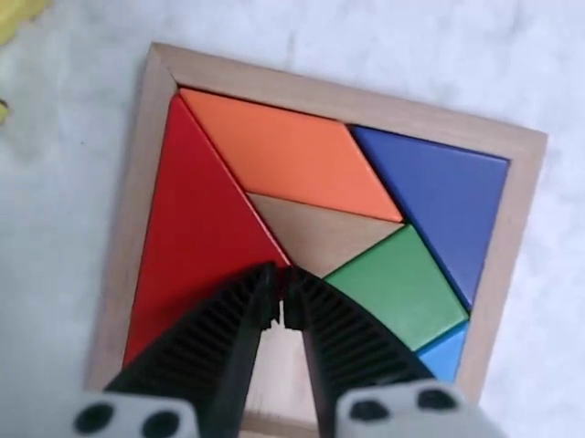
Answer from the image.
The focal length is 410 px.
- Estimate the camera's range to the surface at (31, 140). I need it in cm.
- Depth: 13.0 centimeters.
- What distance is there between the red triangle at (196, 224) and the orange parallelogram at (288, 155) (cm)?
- Roughly 3.4 centimeters in a straight line.
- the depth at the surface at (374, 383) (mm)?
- 82 millimeters, roughly.
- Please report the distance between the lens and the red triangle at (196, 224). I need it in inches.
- Its depth is about 4.9 inches.
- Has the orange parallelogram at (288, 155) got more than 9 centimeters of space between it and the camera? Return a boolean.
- true
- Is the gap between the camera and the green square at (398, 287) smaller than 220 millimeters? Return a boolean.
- true
